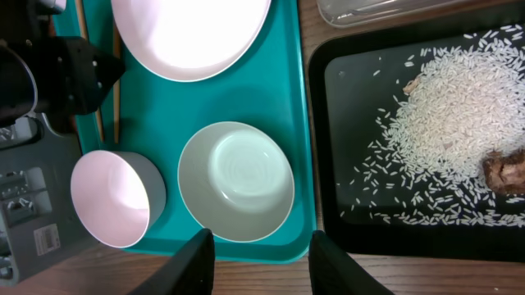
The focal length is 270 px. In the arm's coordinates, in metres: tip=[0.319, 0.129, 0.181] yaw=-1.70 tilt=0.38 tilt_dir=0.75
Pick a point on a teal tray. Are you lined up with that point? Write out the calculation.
Teal tray: pixel (254, 95)
Where the gripper would land: (314, 148)
Offset right in the image ~ -0.065 m
Offset up in the image ~ 0.052 m
Image right, in the arm's axes = (cos(yaw), sin(yaw)) = (cos(-1.70), sin(-1.70)) = (-0.129, -0.992)
Image up, in the arm's axes = (-sin(yaw), cos(yaw)) = (0.992, -0.129)
Move = offset right * image right + offset up * image up = -0.065 * (-0.129, -0.992) + 0.052 * (0.992, -0.129) = (0.060, 0.058) m
Target = tip + move = (0.319, 0.129) + (0.060, 0.058) = (0.379, 0.187) m
Distance to move = sqrt(0.060**2 + 0.058**2) = 0.083 m
Lined up (within 0.02 m)? 0.083 >= 0.02, so no
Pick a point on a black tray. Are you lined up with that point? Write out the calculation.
Black tray: pixel (345, 106)
Where the gripper would land: (314, 148)
Offset right in the image ~ 0.027 m
Offset up in the image ~ 0.042 m
Image right, in the arm's axes = (cos(yaw), sin(yaw)) = (cos(-1.70), sin(-1.70)) = (-0.129, -0.992)
Image up, in the arm's axes = (-sin(yaw), cos(yaw)) = (0.992, -0.129)
Move = offset right * image right + offset up * image up = 0.027 * (-0.129, -0.992) + 0.042 * (0.992, -0.129) = (0.038, -0.032) m
Target = tip + move = (0.319, 0.129) + (0.038, -0.032) = (0.357, 0.097) m
Distance to move = sqrt(0.038**2 + (-0.032)**2) = 0.050 m
Lined up (within 0.02 m)? 0.050 >= 0.02, so no
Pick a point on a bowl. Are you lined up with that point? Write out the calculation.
Bowl: pixel (117, 183)
Where the gripper would land: (314, 148)
Offset right in the image ~ -0.253 m
Offset up in the image ~ -0.063 m
Image right, in the arm's axes = (cos(yaw), sin(yaw)) = (cos(-1.70), sin(-1.70)) = (-0.129, -0.992)
Image up, in the arm's axes = (-sin(yaw), cos(yaw)) = (0.992, -0.129)
Move = offset right * image right + offset up * image up = -0.253 * (-0.129, -0.992) + (-0.063) * (0.992, -0.129) = (-0.030, 0.259) m
Target = tip + move = (0.319, 0.129) + (-0.030, 0.259) = (0.289, 0.388) m
Distance to move = sqrt((-0.030)**2 + 0.259**2) = 0.261 m
Lined up (within 0.02 m)? 0.261 >= 0.02, so no
